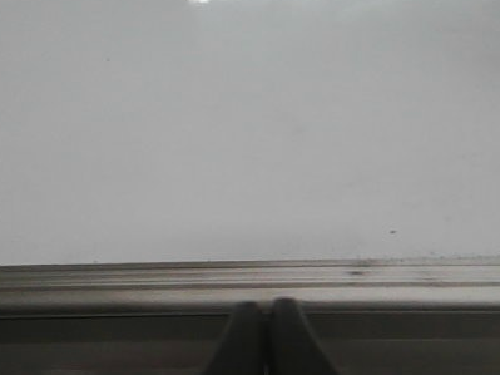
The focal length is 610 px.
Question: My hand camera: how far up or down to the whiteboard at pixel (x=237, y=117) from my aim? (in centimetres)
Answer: You need 0.2 cm up.

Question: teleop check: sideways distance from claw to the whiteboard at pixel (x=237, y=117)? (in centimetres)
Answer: Around 1.1 cm left.

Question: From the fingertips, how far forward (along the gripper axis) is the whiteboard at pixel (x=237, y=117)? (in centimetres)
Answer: The whiteboard at pixel (x=237, y=117) is 16.2 cm ahead.

